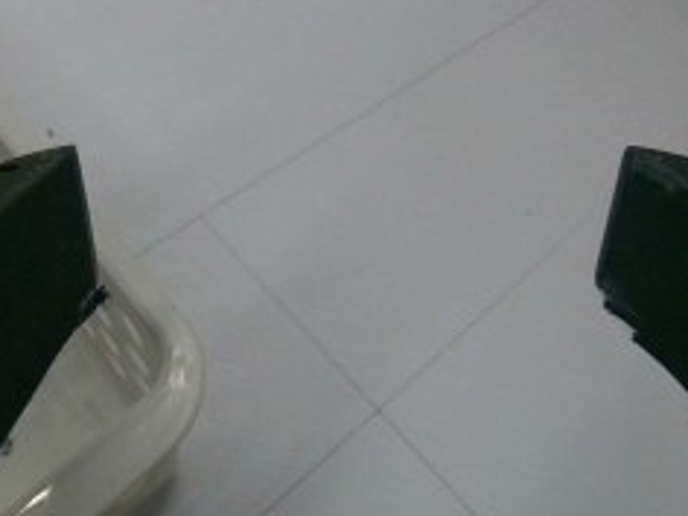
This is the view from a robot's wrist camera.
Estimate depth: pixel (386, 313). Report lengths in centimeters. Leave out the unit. 21.6
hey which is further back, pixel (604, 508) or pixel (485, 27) pixel (485, 27)
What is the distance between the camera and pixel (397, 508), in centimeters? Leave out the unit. 18.5
